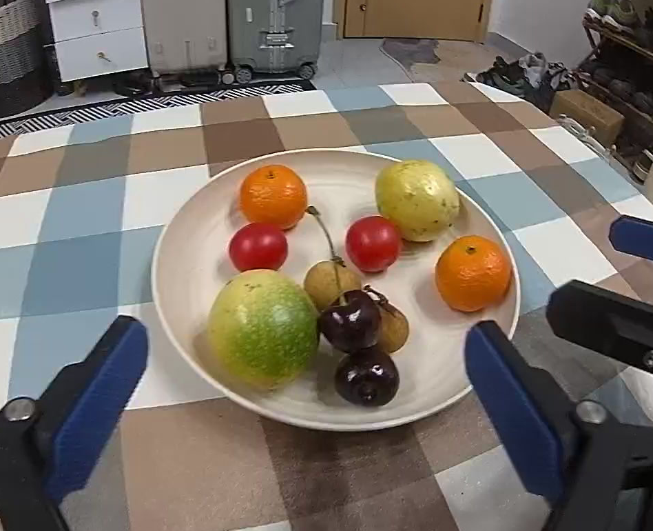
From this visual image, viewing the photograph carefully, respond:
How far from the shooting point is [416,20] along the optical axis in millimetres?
2376

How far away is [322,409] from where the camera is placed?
0.719ft

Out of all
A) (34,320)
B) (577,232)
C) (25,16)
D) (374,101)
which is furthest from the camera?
(25,16)

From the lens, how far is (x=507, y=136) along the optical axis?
1.474ft

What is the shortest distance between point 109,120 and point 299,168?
0.850ft

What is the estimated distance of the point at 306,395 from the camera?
226 millimetres

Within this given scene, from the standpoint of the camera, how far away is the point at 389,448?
0.21 m

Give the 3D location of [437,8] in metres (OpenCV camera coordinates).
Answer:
(0.760, -1.651, 2.346)

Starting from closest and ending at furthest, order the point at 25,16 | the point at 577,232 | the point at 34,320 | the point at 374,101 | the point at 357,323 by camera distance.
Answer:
the point at 357,323 → the point at 34,320 → the point at 577,232 → the point at 374,101 → the point at 25,16

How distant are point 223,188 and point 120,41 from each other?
5.620ft

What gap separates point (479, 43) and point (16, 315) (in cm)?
310.7

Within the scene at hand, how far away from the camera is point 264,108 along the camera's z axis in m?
0.45

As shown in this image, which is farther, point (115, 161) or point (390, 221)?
point (115, 161)

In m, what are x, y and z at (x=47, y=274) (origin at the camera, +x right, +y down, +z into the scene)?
(-0.209, 0.013, 0.271)

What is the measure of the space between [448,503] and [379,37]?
271.6 centimetres

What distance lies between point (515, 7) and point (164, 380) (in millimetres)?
3066

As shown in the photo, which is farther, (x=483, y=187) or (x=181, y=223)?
(x=483, y=187)

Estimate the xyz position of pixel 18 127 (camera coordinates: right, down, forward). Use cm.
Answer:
(-138.2, -57.0, 145.6)

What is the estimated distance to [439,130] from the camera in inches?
17.33

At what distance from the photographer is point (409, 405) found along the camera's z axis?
8.45 inches

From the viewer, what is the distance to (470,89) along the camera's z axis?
53.4 centimetres

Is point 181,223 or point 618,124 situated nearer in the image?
point 181,223

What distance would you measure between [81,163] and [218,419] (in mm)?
303
